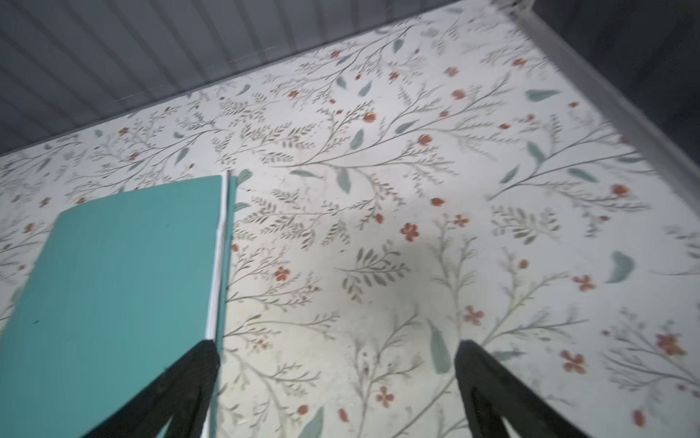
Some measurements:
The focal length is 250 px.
To line the gripper up with the teal folder, it needs to move 0.23 metres left.
Moving straight along its axis, the tool tip reaches the level of the teal folder after 0.13 metres.
